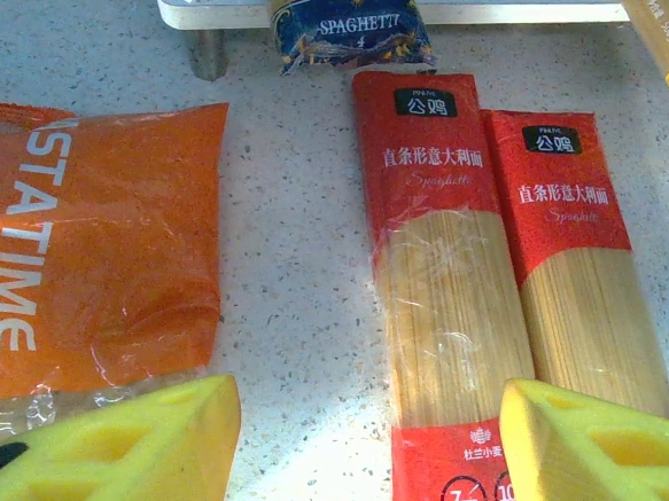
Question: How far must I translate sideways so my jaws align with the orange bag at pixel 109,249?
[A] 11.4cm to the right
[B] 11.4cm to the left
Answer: B

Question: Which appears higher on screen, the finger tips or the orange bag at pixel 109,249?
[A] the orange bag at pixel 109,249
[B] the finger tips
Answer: A

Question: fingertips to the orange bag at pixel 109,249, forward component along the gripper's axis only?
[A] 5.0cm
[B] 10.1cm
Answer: B

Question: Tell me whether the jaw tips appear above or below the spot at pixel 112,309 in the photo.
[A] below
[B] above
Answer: A

